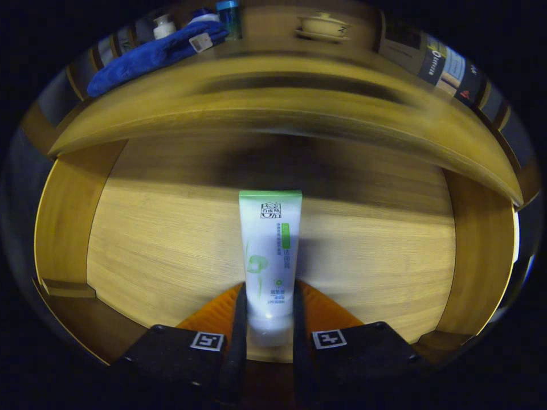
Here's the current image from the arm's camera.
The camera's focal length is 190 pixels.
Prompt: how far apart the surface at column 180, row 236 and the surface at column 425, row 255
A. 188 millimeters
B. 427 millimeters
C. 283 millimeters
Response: C

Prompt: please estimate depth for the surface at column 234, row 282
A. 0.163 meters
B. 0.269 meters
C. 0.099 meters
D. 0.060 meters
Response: A

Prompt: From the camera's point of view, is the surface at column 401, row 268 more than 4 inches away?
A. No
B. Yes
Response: B

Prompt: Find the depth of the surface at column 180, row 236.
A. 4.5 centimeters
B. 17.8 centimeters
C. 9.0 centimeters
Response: B

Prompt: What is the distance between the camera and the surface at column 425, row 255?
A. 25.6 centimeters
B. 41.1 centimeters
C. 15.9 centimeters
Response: C

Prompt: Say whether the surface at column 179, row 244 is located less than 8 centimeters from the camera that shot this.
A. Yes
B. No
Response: B

